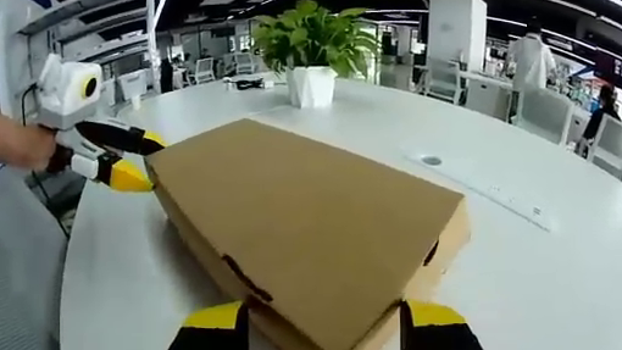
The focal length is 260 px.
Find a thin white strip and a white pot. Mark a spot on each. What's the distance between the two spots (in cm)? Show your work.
Thin white strip: at (493, 193), depth ≈ 34.7 cm
White pot: at (310, 87), depth ≈ 70.2 cm
Offset across the image ≈ 43.5 cm
Depth offset = 70.2 - 34.7 = 35.5 cm
Total distance = sqrt(offset across the image^2 + depth offset^2) = sqrt(43.5^2 + 35.5^2) = 56.1 cm
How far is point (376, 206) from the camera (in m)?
0.153
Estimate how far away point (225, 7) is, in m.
5.252
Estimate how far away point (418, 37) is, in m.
4.967
